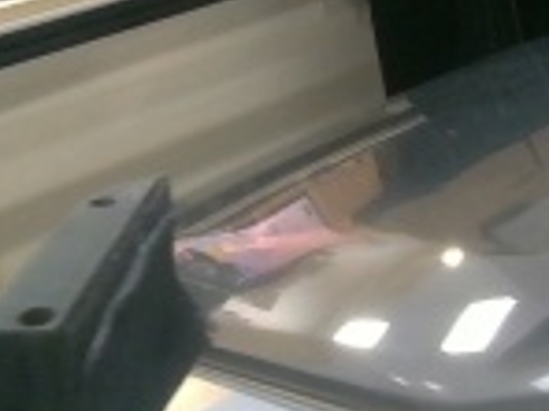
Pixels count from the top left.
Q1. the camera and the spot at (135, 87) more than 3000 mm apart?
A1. no

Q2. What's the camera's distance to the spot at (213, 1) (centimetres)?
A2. around 111.7 cm

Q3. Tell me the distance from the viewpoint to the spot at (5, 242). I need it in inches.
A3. around 55.3 in

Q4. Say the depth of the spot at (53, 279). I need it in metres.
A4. around 0.080 m

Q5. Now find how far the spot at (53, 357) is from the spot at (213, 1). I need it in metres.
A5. around 1.088 m

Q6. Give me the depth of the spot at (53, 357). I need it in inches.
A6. around 2.8 in

